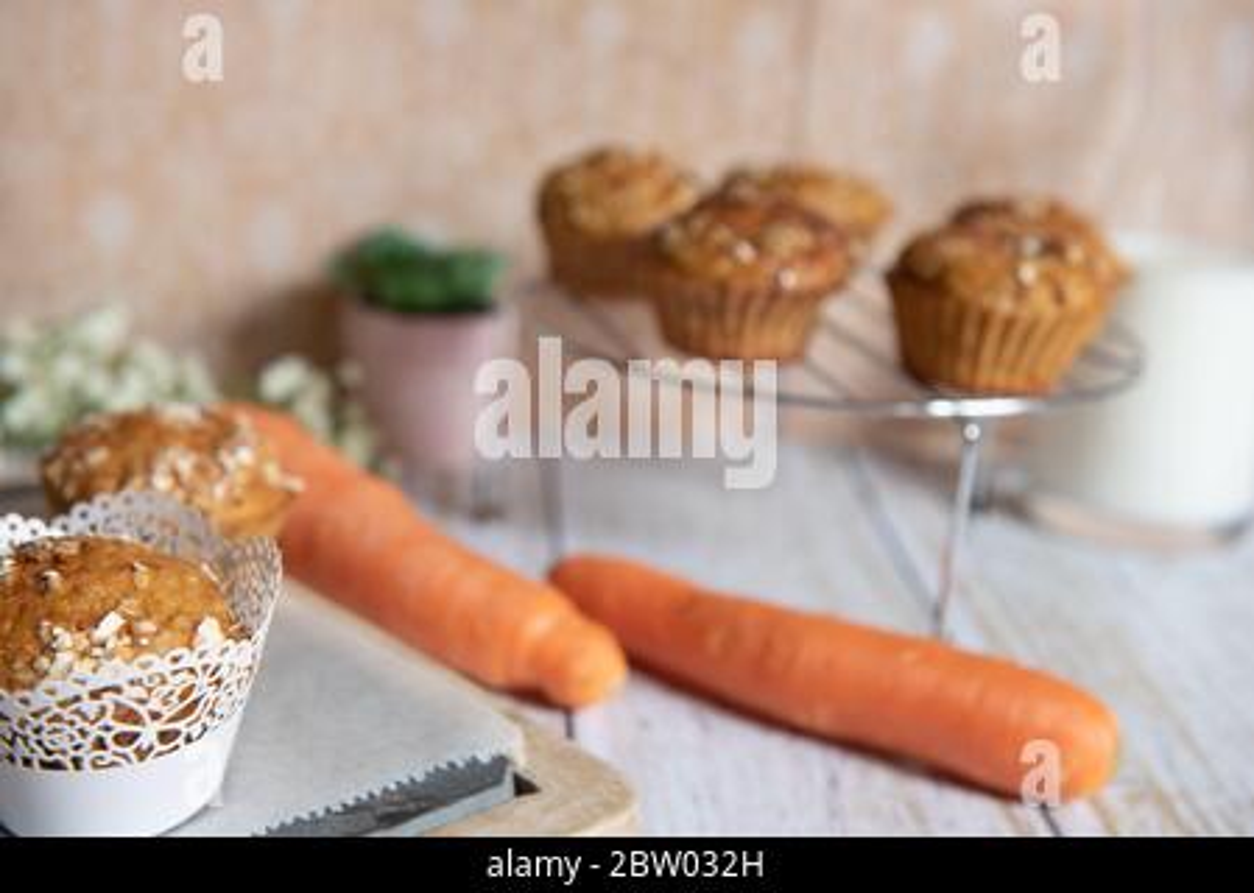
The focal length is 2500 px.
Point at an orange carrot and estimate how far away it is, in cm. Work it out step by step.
Location: (853, 679)
Opposite edges: (551, 579), (1110, 757)
Span in the image = √((1110 - 551)² + (757 - 579)²) = 587 px
Physical span ≈ 16.7 cm
Distance from the camera = focal length · physical span / span in the image = 2500 · 16.7 / 587 = 71.1 cm
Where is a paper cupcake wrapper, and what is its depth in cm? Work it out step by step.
Location: (990, 344)
Opposite edges: (897, 336), (1082, 350)
Span in the image = √((1082 - 897)² + (350 - 336)²) = 186 px
Physical span ≈ 5.7 cm
Distance from the camera = focal length · physical span / span in the image = 2500 · 5.7 / 186 = 76.6 cm
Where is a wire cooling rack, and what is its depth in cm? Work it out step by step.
Location: (850, 380)
Opposite edges: (526, 313), (1129, 386)
Span in the image = √((1129 - 526)² + (386 - 313)²) = 607 px
Physical span ≈ 20.8 cm
Distance from the camera = focal length · physical span / span in the image = 2500 · 20.8 / 607 = 85.7 cm
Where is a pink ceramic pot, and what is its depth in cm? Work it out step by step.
Location: (423, 378)
Opposite edges: (403, 313), (453, 470)
Span in the image = √((453 - 403)² + (470 - 313)²) = 165 px
Physical span ≈ 5.8 cm
Distance from the camera = focal length · physical span / span in the image = 2500 · 5.8 / 165 = 87.9 cm
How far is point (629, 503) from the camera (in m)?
0.877
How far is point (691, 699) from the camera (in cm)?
73.9
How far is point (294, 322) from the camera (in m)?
0.927
